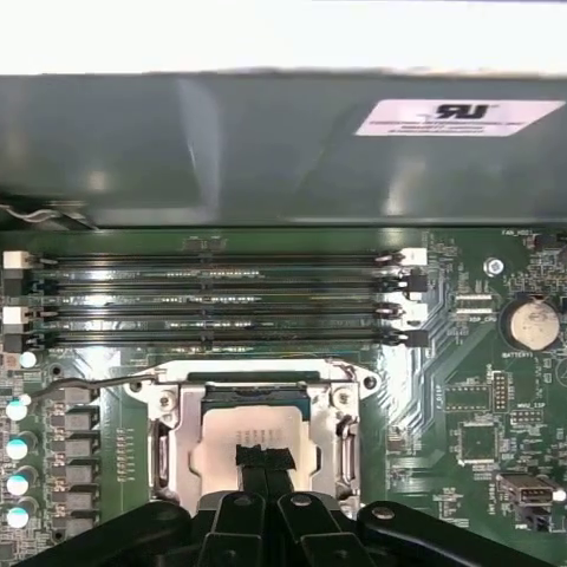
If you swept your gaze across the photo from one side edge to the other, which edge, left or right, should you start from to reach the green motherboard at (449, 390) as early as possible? Right.
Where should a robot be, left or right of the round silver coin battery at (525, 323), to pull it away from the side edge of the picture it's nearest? Left.
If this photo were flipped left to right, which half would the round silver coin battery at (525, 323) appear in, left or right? Left.
